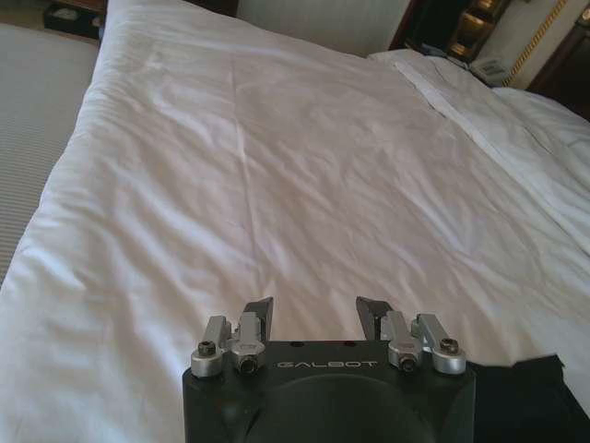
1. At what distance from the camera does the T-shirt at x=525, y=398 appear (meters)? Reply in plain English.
In this image, the depth of the T-shirt at x=525, y=398 is roughly 0.479 metres.
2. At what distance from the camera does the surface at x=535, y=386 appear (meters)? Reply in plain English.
In this image, the depth of the surface at x=535, y=386 is roughly 0.498 metres.
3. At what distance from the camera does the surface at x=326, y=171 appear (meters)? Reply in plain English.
In this image, the depth of the surface at x=326, y=171 is roughly 0.768 metres.
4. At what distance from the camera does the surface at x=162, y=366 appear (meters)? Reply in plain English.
In this image, the depth of the surface at x=162, y=366 is roughly 0.378 metres.
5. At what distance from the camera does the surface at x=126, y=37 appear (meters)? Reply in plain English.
In this image, the depth of the surface at x=126, y=37 is roughly 0.975 metres.
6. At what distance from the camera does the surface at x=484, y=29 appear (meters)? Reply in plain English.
In this image, the depth of the surface at x=484, y=29 is roughly 2.235 metres.
